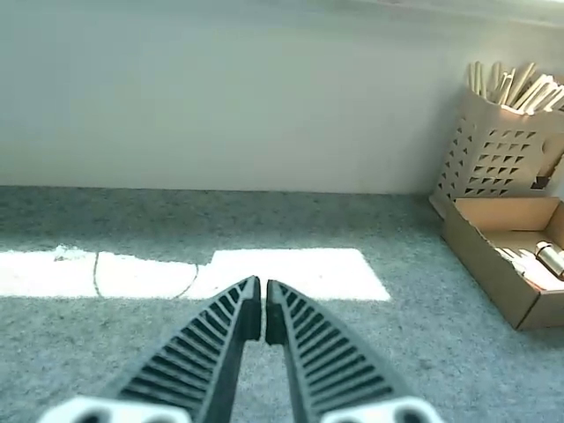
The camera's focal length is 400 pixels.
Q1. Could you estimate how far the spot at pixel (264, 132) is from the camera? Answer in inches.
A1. Roughly 18.8 inches.

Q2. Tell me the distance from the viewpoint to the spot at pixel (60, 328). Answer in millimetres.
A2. Roughly 317 millimetres.

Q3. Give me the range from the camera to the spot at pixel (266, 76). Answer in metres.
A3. Roughly 0.437 metres.

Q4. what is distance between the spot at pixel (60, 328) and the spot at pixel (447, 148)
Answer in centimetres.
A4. Roughly 47.1 centimetres.

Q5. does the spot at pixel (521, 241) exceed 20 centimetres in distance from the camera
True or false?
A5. True.

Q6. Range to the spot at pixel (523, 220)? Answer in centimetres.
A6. Roughly 49.1 centimetres.

